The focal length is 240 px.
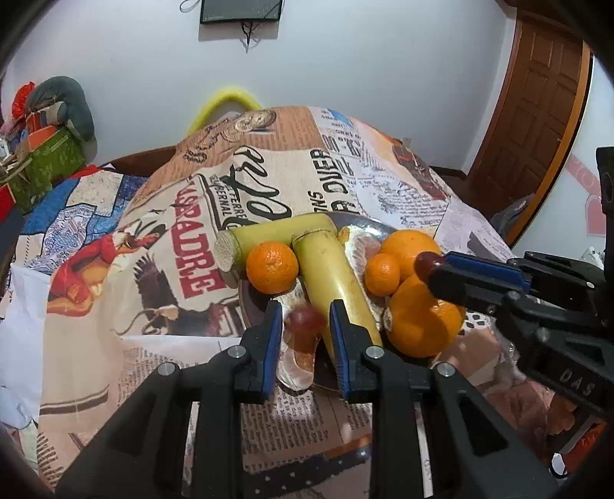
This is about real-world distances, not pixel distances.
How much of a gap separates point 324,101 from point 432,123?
93.4 cm

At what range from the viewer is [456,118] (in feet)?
4.863

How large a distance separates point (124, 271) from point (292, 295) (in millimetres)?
164

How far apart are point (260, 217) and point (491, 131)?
2.294 m

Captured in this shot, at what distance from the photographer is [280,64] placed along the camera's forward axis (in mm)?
988

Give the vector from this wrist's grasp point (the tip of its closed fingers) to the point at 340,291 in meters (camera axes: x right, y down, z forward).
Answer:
(0.022, -0.006, 0.022)

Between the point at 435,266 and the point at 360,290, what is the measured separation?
0.192ft

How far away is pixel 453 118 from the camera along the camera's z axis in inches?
58.06

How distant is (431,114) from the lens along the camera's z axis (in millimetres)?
1423

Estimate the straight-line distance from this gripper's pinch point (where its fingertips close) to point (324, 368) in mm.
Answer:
54

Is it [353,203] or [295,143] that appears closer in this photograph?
[353,203]

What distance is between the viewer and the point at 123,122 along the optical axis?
2.932 feet

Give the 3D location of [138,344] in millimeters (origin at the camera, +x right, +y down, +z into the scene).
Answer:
(-126, 72, 131)

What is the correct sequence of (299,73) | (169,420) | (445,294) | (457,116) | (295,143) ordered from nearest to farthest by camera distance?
1. (169,420)
2. (445,294)
3. (295,143)
4. (299,73)
5. (457,116)

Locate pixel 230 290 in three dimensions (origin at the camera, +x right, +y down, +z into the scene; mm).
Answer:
(-64, 36, 188)

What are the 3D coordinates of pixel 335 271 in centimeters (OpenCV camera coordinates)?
(1.9, 1.6, 15.9)

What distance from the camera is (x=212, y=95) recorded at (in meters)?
1.011

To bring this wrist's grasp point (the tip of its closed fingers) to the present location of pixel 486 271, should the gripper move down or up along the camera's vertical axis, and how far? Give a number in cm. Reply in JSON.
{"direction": "up", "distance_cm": 2.1}

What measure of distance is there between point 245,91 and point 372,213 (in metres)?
1.173

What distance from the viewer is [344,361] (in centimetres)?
7.6

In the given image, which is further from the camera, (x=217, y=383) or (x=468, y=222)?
(x=468, y=222)

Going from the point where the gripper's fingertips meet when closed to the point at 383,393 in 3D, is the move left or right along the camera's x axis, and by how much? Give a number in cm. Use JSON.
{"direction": "right", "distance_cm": 2.2}

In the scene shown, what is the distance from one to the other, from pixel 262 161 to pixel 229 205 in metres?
0.133

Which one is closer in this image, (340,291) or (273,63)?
(340,291)

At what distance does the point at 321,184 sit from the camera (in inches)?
13.93

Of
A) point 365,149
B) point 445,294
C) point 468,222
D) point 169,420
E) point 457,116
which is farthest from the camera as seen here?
point 457,116

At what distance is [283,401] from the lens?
13.5 centimetres
